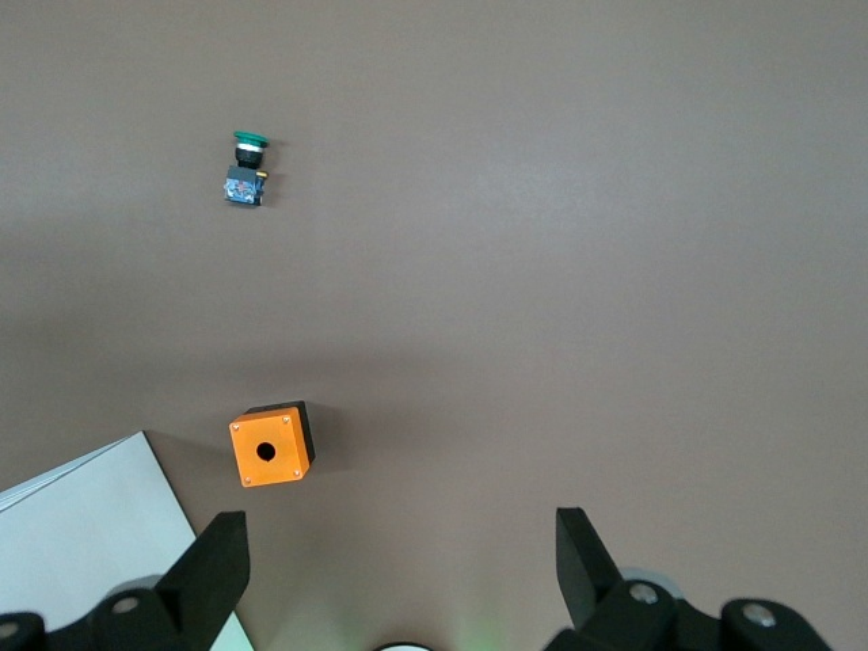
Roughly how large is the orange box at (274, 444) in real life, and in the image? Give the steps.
True size: about 8.8 cm
Edges: (235, 452), (311, 437)
Size in the image = sqrt((311 - 235)^2 + (452 - 437)^2) = 77 px
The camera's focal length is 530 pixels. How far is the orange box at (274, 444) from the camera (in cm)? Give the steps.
Depth = focal length * true size / size in the image = 530 * 8.8 / 77 = 60.6 cm
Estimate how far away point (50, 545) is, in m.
0.471
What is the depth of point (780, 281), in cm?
62.4
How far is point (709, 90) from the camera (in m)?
0.596
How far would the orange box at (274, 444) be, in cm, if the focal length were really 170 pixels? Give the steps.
Depth = focal length * true size / size in the image = 170 * 8.8 / 77 = 19.4 cm
